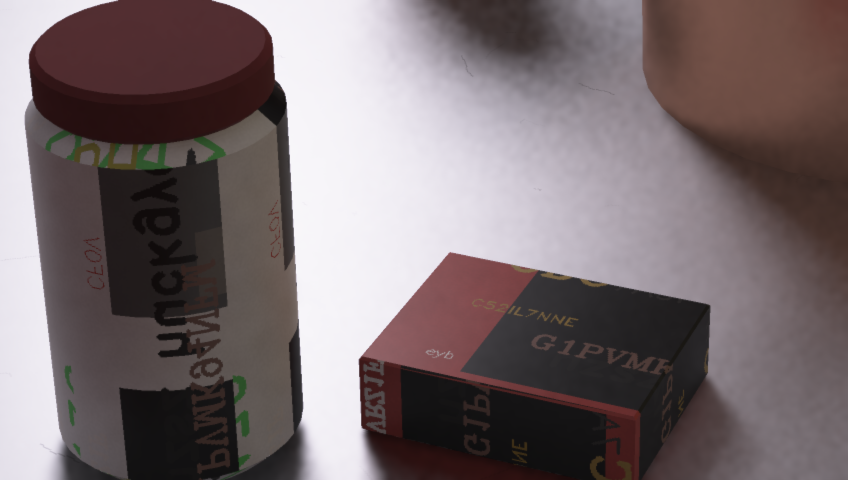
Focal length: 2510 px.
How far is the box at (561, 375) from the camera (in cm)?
75.8
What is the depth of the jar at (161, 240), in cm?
71.1
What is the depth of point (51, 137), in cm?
68.5
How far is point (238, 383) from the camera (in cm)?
71.5
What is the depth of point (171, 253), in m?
0.686
